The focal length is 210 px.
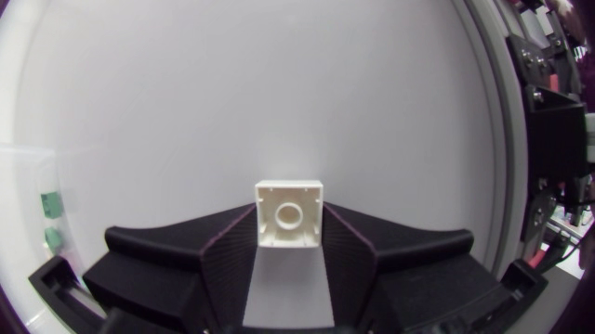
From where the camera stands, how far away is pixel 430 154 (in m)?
0.115

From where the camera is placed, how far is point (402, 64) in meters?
0.115

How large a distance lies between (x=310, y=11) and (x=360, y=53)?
44mm

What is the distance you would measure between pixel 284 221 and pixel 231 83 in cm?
8.6

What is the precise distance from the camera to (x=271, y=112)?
12.0 centimetres

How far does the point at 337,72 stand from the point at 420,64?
62 millimetres

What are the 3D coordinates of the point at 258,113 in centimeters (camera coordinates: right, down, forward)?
(-1.7, -2.2, 12.1)

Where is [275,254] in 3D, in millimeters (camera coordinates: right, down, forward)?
(-8, 65, 122)

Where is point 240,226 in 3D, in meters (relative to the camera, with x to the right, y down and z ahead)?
(-0.017, 0.027, 0.071)

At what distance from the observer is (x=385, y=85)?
4.57 inches

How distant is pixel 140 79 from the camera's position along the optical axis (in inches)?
4.93

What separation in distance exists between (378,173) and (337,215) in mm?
54

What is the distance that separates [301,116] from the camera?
0.119 metres

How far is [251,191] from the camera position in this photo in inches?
4.80

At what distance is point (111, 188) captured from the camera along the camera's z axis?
129 mm

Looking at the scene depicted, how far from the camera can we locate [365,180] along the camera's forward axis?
0.387 ft

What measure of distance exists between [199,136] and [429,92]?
152 mm
